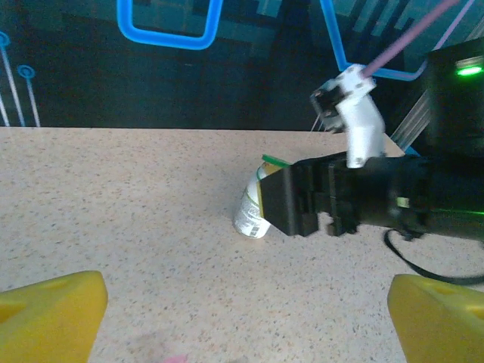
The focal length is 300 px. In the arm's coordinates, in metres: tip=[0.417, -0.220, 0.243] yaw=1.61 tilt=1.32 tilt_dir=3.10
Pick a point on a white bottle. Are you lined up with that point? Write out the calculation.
White bottle: pixel (249, 223)
Where the gripper would land if it went straight down: below the picture
Gap right in the picture ≈ 0.064 m
Gap up in the picture ≈ 0.196 m
Picture right, in the arm's axes = (cos(yaw), sin(yaw)) = (cos(1.61), sin(1.61)) = (-0.039, 0.999)
Picture up, in the arm's axes = (-sin(yaw), cos(yaw)) = (-0.999, -0.039)
Move = gap right · picture right + gap up · picture up = 0.064 · (-0.039, 0.999) + 0.196 · (-0.999, -0.039) = (-0.198, 0.056) m
Goal = tip + move = (0.417, -0.220) + (-0.198, 0.056) = (0.219, -0.164) m
Length of the move = √((-0.198)² + 0.056²) = 0.206 m
Lined up (within 0.02 m)? 0.206 ≥ 0.02, so no
